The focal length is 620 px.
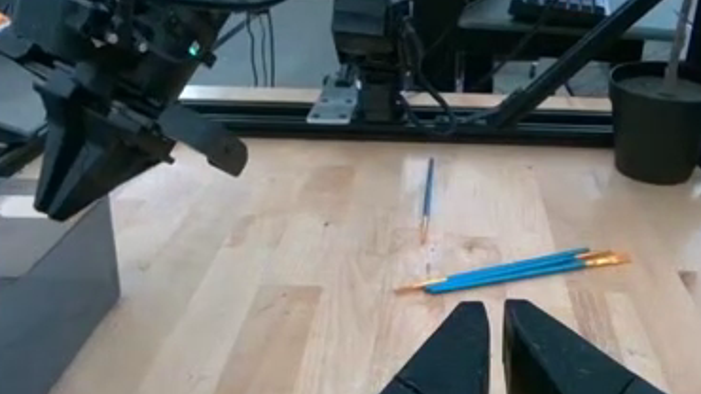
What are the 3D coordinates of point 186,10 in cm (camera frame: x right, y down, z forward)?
(-9.9, -11.5, 39.6)

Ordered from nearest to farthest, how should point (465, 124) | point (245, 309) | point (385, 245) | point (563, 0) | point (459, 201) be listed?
point (245, 309)
point (385, 245)
point (459, 201)
point (465, 124)
point (563, 0)

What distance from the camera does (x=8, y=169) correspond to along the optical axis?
66.4cm

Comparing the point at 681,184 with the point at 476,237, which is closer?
the point at 476,237

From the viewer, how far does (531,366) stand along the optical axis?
0.267ft

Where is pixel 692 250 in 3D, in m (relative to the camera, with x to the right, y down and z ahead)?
(0.291, 0.046, 0.487)

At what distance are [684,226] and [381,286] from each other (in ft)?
0.940

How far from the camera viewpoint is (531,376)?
82mm

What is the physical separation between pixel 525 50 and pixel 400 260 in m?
0.583

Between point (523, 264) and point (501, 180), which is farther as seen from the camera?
point (501, 180)

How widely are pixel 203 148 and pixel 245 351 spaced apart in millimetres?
138

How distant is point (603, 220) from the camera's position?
1.767 feet

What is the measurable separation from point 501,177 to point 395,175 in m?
0.110

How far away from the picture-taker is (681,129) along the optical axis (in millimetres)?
561

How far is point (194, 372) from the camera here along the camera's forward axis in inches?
15.74

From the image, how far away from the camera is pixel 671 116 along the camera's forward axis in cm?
55.6

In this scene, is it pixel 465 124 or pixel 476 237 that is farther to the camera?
pixel 465 124

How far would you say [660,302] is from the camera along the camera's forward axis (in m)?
0.431

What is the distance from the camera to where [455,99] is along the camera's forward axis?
79.8 centimetres

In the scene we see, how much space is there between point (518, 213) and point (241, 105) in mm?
396

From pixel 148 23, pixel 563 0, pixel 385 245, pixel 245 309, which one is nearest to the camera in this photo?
pixel 148 23

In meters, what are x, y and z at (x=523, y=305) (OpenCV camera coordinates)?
(0.029, 0.018, 0.099)

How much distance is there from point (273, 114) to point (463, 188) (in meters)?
0.270
